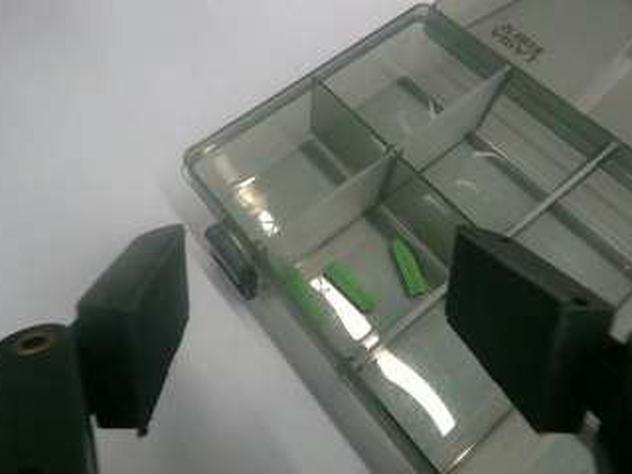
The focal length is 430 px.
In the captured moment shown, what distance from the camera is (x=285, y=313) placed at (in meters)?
0.178

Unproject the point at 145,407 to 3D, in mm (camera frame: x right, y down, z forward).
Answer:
(-28, 28, 67)

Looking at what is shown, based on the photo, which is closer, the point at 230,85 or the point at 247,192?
the point at 247,192

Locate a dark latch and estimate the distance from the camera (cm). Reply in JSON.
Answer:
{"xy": [232, 259], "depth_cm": 15.6}

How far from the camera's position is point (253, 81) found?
0.742 ft

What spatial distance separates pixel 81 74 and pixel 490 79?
207 millimetres

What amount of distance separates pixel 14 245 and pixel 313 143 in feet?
0.486

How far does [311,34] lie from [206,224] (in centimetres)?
12.6

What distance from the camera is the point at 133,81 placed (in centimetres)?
22.6

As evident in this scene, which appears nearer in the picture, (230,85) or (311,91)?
(311,91)

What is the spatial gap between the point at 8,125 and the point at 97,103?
0.048m

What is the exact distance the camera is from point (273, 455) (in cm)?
15.8

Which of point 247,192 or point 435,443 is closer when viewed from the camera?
point 435,443

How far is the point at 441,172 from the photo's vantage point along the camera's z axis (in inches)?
8.03

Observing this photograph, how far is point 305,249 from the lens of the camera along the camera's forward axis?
0.178 m

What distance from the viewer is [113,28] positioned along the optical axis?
24.1 centimetres

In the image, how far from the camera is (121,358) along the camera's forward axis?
6.3 centimetres

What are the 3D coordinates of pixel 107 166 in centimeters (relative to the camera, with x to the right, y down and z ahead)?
(-10.4, -3.5, 20.5)
